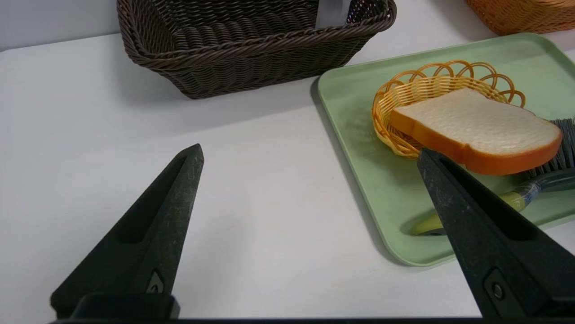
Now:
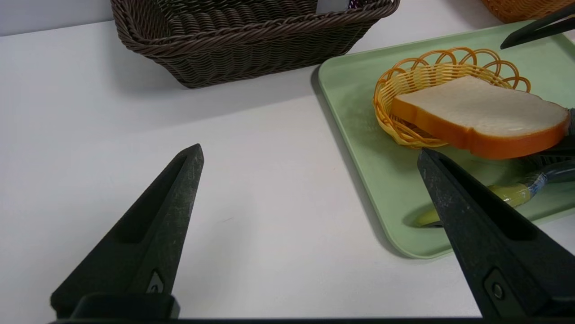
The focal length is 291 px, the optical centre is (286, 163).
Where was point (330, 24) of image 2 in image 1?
[329, 38]
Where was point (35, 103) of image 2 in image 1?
[43, 114]
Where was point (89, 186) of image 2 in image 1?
[94, 195]
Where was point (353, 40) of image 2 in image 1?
[351, 53]
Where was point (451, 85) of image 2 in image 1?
[448, 98]
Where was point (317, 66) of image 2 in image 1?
[316, 78]
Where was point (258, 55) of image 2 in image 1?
[260, 67]
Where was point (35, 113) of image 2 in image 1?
[43, 123]
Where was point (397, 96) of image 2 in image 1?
[395, 108]
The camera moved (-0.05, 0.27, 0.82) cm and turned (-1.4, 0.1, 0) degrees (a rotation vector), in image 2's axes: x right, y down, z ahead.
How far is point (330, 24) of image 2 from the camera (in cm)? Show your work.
Match in image 1: (329, 38)
Lens distortion: small
Corrected for the turn = (329, 38) rotated by (1.4, -0.1, 0) degrees = (329, 30)
Shift in y = 30 - 24 = 6 px, too small to triangulate
Estimated depth ≈ 29.4 cm
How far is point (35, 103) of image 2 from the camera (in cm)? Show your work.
Match in image 1: (43, 114)
Lens distortion: small
Corrected for the turn = (43, 114) rotated by (1.4, -0.1, 0) degrees = (41, 107)
Shift in x = 41 - 35 = 6 px, too small to triangulate
Estimated depth ≈ 35.2 cm
